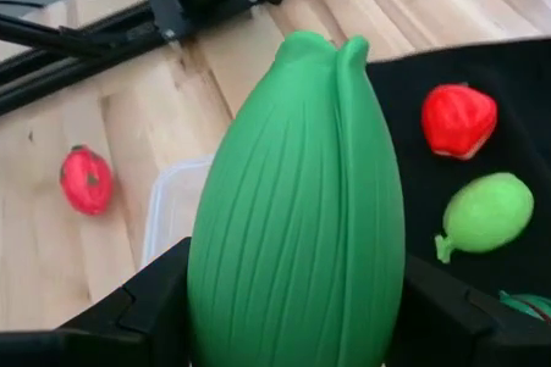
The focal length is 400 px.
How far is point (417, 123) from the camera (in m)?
0.366
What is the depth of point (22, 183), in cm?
43.3
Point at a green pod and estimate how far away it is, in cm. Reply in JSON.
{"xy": [297, 267], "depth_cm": 7.0}
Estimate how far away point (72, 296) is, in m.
0.359
